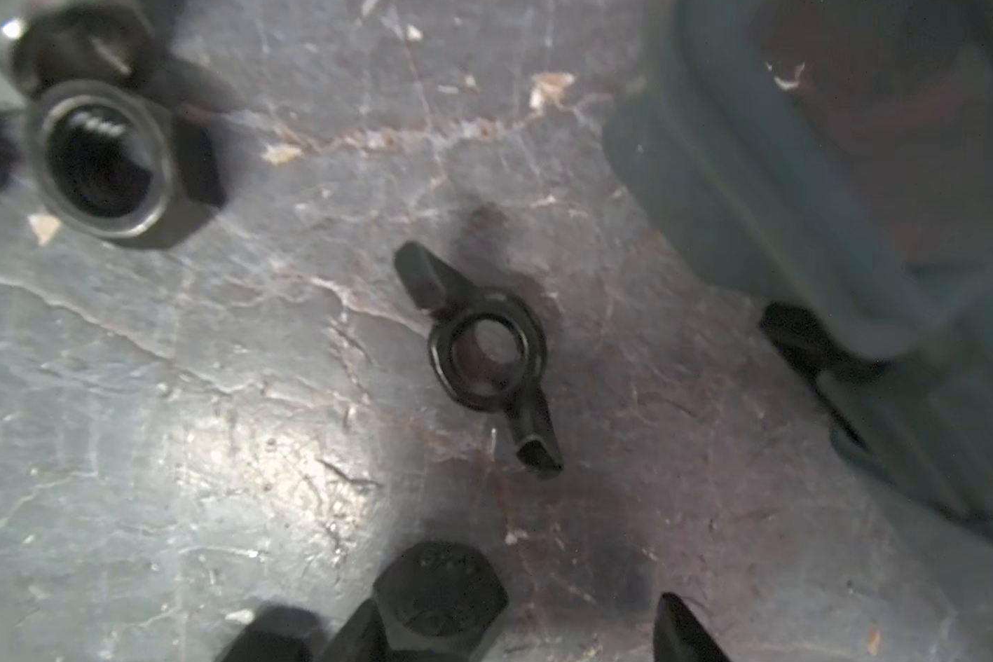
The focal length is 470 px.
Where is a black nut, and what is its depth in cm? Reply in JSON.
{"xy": [122, 159], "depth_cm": 7.3}
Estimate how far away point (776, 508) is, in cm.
9.8
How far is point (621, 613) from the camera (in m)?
0.10
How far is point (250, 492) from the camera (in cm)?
9.1
